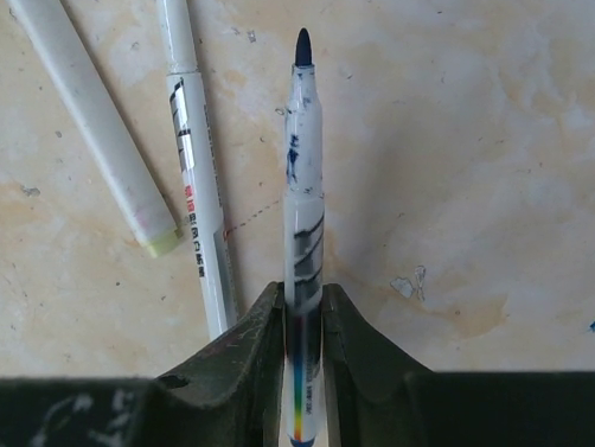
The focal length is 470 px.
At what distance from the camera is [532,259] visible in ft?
0.467

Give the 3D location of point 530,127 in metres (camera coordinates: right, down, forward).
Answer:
(0.067, -0.028, 0.130)

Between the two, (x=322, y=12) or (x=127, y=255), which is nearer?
(x=322, y=12)

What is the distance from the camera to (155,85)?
140mm

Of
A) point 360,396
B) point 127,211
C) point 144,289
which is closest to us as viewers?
point 360,396

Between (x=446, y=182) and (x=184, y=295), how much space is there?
0.095m

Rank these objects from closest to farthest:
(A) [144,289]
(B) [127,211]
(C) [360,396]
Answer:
(C) [360,396], (B) [127,211], (A) [144,289]

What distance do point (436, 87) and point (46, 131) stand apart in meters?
0.121

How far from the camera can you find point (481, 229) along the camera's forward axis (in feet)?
0.464

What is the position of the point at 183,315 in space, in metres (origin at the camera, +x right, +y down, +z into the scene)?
(-0.040, 0.033, 0.165)

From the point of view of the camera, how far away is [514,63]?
0.412ft

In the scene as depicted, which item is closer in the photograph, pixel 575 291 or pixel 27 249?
pixel 575 291

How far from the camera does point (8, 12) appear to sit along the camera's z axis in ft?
0.457

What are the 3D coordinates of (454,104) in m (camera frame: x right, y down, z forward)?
(0.045, -0.034, 0.131)

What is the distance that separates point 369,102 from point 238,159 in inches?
1.69

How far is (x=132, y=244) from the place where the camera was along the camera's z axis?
15.9cm

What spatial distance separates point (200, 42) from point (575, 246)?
0.422ft

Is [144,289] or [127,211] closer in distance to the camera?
[127,211]

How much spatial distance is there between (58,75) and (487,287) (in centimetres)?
14.4

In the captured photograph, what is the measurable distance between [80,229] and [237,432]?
0.123 metres

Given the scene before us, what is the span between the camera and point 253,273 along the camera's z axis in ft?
0.512

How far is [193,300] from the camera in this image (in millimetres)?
162

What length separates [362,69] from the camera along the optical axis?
13.1 cm
